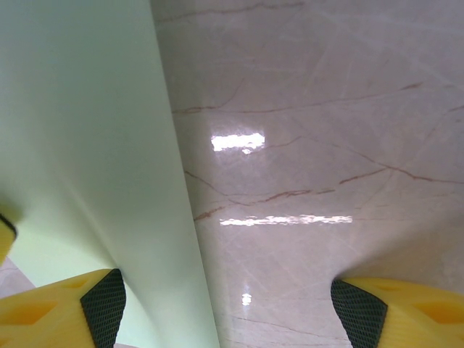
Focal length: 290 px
the paper at (80, 130) side-to-side offset (inches; count right as positive): -1.4
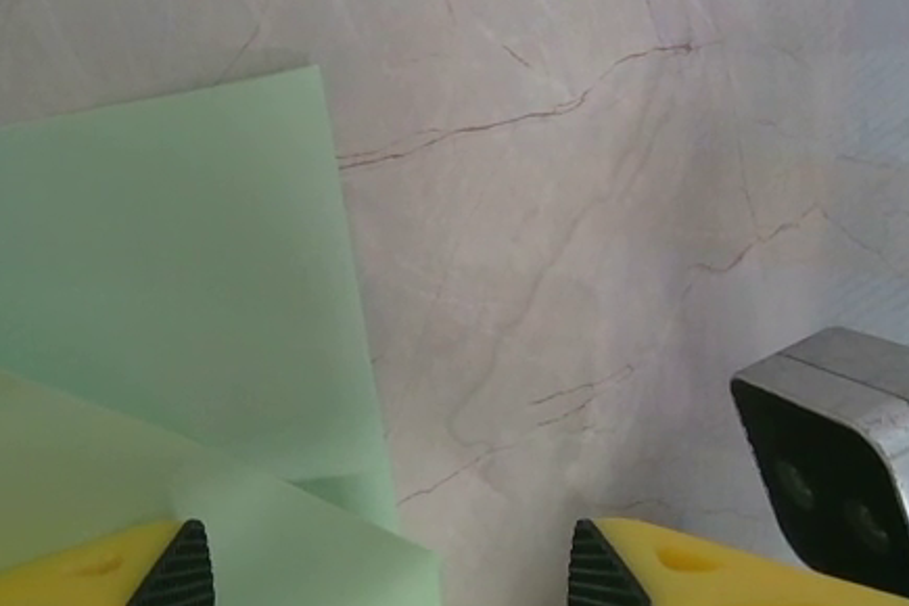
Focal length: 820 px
the paper at (38, 291) side-to-side offset (inches; count right as positive): -1.3
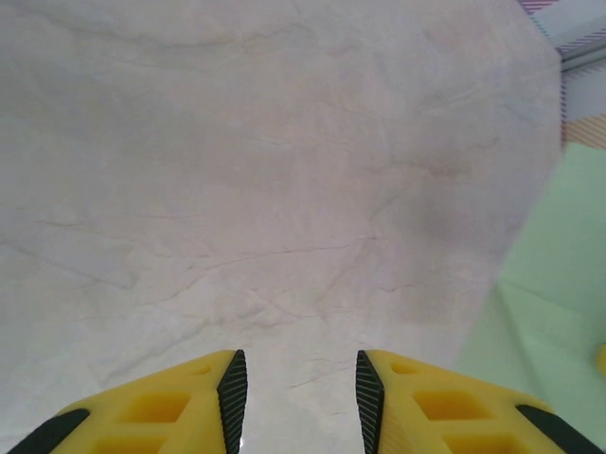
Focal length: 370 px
the paper plane at (555, 303) side-to-side offset (inches; count right as positive): +6.4
